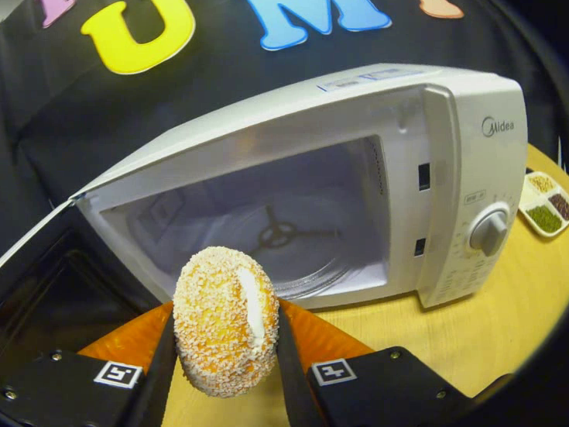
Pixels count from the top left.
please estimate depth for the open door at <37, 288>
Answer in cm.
11 cm
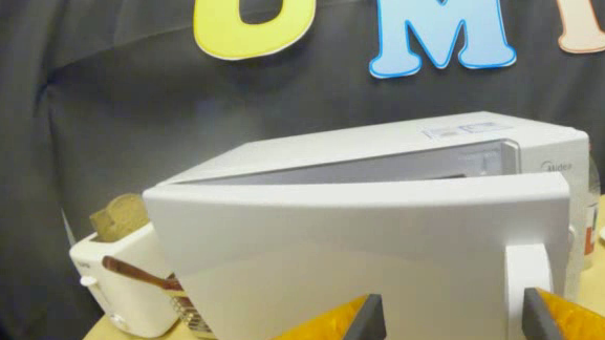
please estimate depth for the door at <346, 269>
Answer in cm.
19 cm
